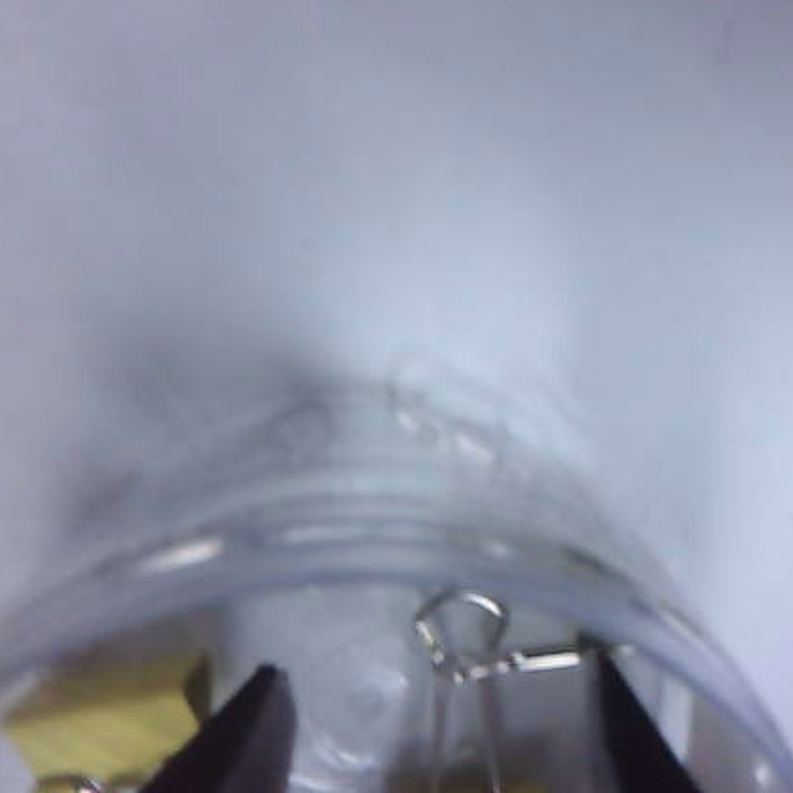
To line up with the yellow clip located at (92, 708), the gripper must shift left.
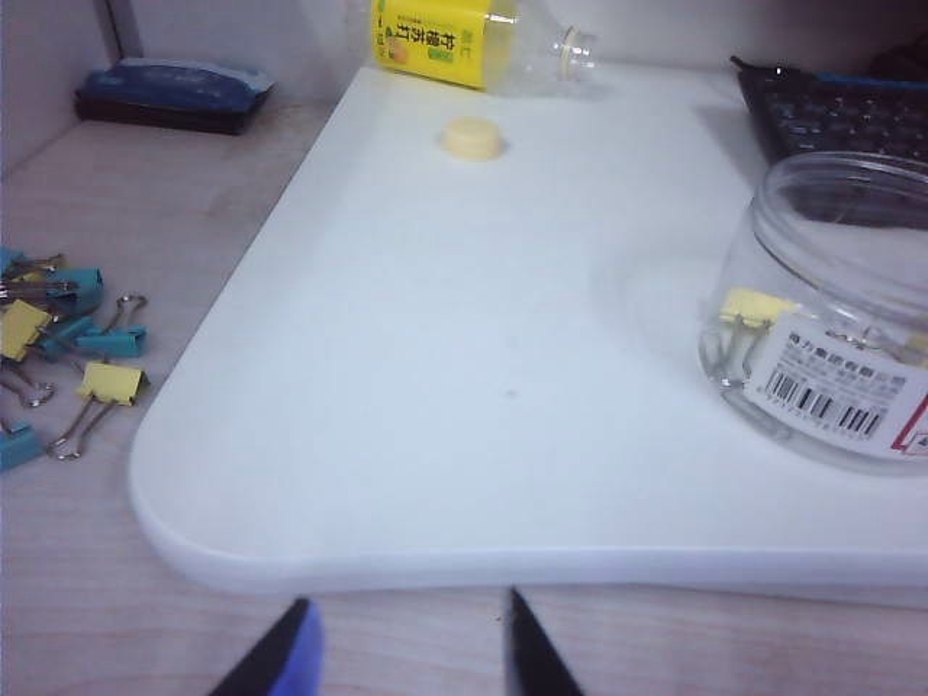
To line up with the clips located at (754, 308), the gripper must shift right.
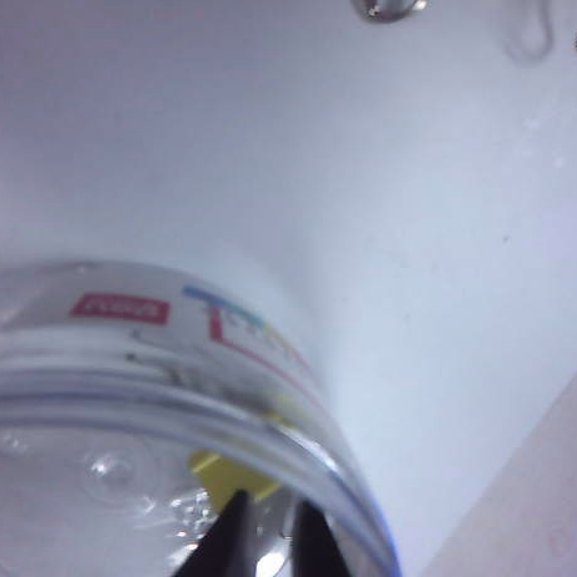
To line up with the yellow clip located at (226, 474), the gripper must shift left.
